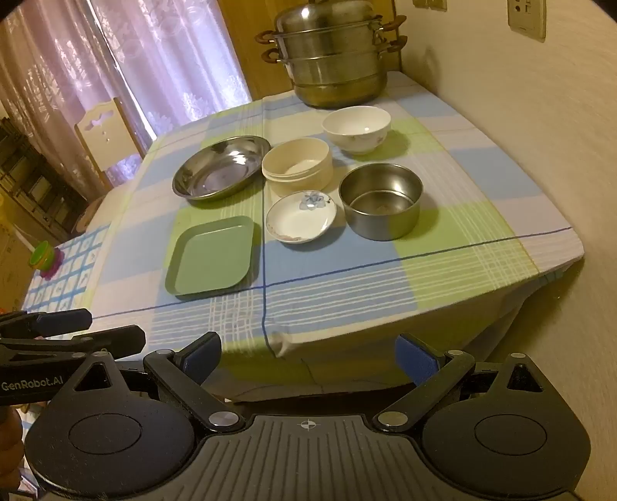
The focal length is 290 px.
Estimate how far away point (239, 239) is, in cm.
43.6
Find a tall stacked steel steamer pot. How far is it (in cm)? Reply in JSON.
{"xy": [333, 53], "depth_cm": 51.9}
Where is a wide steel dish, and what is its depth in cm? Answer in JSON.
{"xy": [222, 167], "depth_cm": 58.2}
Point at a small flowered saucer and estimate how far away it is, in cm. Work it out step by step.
Position in the image: (301, 217)
Edges: (267, 229), (336, 204)
Size in the image = sqrt((336 - 267)**2 + (229 - 204)**2) = 73 px
True size ~ 10.5 cm
Distance = focal length * true size / size in the image = 290 * 10.5 / 73 = 41.7 cm
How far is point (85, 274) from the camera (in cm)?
95.5
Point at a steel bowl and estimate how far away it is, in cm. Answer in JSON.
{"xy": [380, 201], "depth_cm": 41.5}
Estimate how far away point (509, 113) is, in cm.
37.7
